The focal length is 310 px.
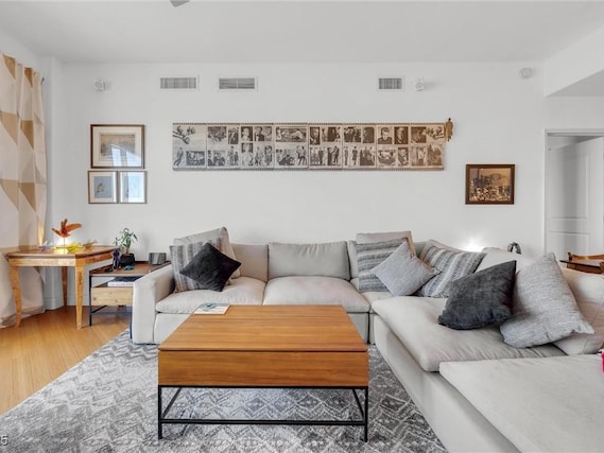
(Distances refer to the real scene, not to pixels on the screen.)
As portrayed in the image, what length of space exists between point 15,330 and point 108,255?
3.33ft

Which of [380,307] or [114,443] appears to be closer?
[114,443]

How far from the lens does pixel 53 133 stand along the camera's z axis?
11.3ft

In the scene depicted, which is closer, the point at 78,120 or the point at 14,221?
the point at 14,221

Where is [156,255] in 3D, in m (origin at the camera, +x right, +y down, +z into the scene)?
(-1.63, 0.32, 3.41)

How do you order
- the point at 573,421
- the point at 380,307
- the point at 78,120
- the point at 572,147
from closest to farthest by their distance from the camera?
1. the point at 573,421
2. the point at 380,307
3. the point at 78,120
4. the point at 572,147

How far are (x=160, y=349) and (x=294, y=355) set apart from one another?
65 cm

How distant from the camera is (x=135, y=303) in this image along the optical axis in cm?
248

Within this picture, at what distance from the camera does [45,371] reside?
2093mm

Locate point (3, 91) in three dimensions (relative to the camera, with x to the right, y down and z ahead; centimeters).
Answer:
(-286, -129, 286)

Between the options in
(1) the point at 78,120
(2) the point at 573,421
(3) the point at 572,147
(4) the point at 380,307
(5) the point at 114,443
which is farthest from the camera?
(3) the point at 572,147

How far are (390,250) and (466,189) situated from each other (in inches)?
58.1

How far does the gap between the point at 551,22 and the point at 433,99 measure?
1126 millimetres

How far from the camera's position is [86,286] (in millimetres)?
3553

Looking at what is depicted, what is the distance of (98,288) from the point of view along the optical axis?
2895mm

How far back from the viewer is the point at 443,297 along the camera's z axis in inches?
99.4

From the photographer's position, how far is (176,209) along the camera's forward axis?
3.63 metres

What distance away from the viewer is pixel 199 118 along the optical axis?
142 inches

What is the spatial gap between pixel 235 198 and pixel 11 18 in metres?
2.61

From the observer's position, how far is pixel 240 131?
362 cm

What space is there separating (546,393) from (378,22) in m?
3.01

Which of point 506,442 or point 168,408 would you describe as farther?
point 168,408

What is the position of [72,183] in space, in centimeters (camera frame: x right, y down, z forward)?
(-271, -51, 355)
